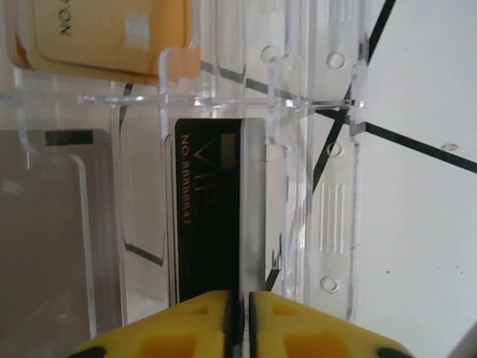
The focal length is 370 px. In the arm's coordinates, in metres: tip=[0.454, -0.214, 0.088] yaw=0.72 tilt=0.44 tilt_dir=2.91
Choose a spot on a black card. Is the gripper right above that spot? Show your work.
Black card: at (210, 201)
Spot straight below the gripper: (283, 233)
Offset right in the picture ~ -0.013 m
Offset up in the picture ~ 0.025 m
Picture right, in the arm's axes = (cos(yaw), sin(yaw)) = (cos(0.72), sin(0.72)) = (0.752, 0.659)
Picture up, in the arm's axes = (-sin(yaw), cos(yaw)) = (-0.659, 0.752)
Move = offset right * picture right + offset up * picture up = -0.013 * (0.752, 0.659) + 0.025 * (-0.659, 0.752) = (-0.026, 0.010) m
Goal = tip + move = (0.454, -0.214) + (-0.026, 0.010) = (0.428, -0.204) m
Length of the move = sqrt((-0.026)**2 + 0.010**2) = 0.028 m
Lined up (within 0.02 m)? 0.028 >= 0.02, so no
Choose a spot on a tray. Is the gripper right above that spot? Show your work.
Tray: at (329, 182)
Spot straight below the gripper: (283, 233)
Offset right in the picture ~ 0.020 m
Offset up in the picture ~ 0.024 m
Picture right, in the arm's axes = (cos(yaw), sin(yaw)) = (cos(0.72), sin(0.72)) = (0.752, 0.659)
Picture up, in the arm's axes = (-sin(yaw), cos(yaw)) = (-0.659, 0.752)
Move = offset right * picture right + offset up * picture up = 0.020 * (0.752, 0.659) + 0.024 * (-0.659, 0.752) = (-0.001, 0.031) m
Goal = tip + move = (0.454, -0.214) + (-0.001, 0.031) = (0.453, -0.183) m
Length of the move = sqrt((-0.001)**2 + 0.031**2) = 0.031 m
Lined up (within 0.02 m)? 0.031 >= 0.02, so no
